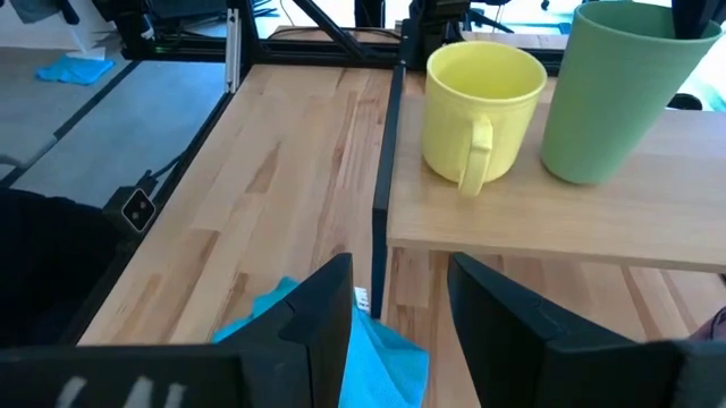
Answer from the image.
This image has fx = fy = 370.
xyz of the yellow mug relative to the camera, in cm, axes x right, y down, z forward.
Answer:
[9.5, -10.7, 30.6]
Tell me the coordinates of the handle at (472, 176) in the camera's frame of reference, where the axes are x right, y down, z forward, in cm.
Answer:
[7.1, -2.1, 25.7]
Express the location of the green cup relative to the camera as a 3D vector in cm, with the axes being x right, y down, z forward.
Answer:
[16.4, -9.0, 23.1]
